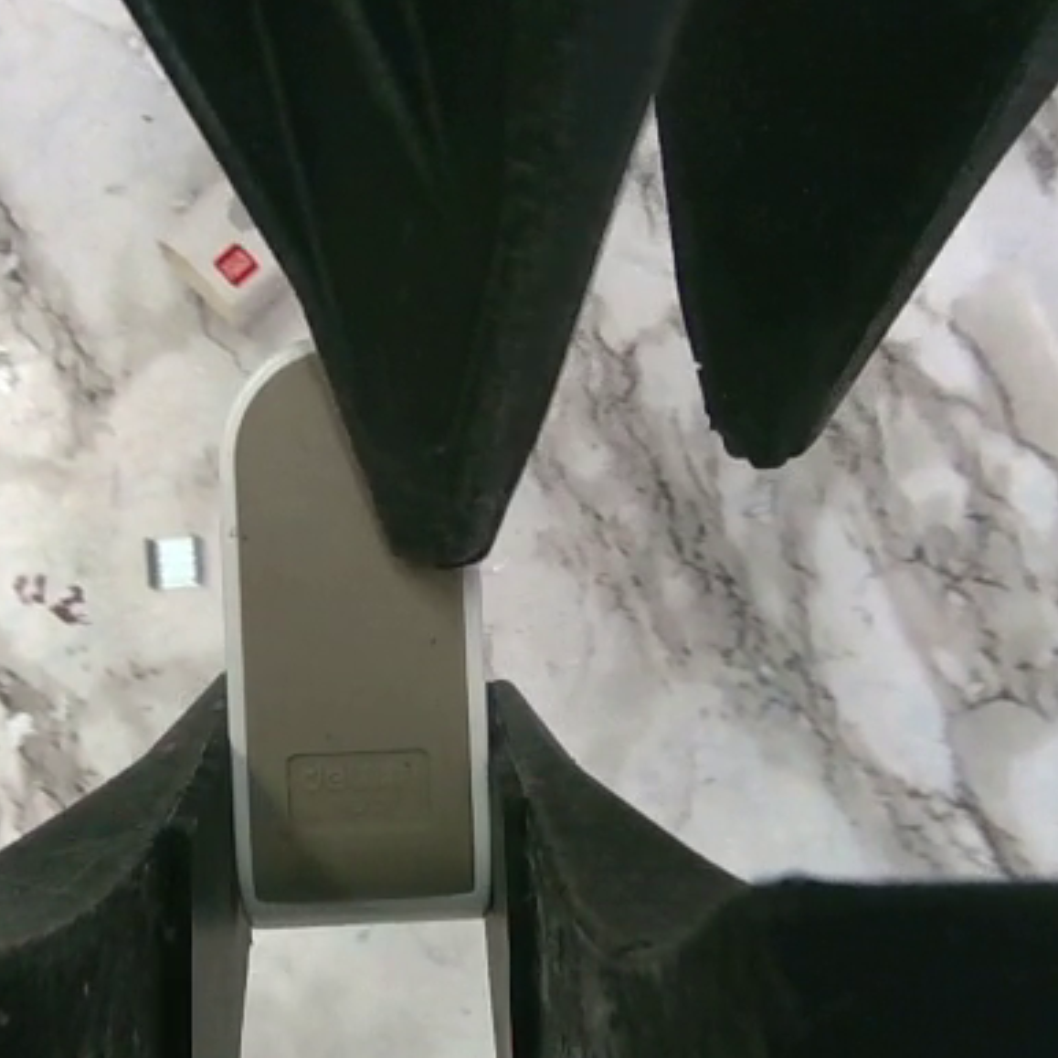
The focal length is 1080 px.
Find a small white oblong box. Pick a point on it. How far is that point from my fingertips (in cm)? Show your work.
Where the fingertips would meet: pixel (382, 705), depth ≈ 14.9 cm
Small white oblong box: pixel (212, 242), depth ≈ 26.6 cm
Ahead = object depth - fingertip depth = 26.6 - 14.9 = 11.7 cm
Right of the fingertips ≈ -4.7 cm
Down from the fingertips ≈ -9.9 cm
Total distance = √(ahead² + right² + down²) = √(11.7² + (-4.7)² + (-9.9)²) = 16.0 cm
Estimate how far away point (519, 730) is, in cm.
12.1
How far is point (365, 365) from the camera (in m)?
0.099
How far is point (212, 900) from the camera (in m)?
0.106
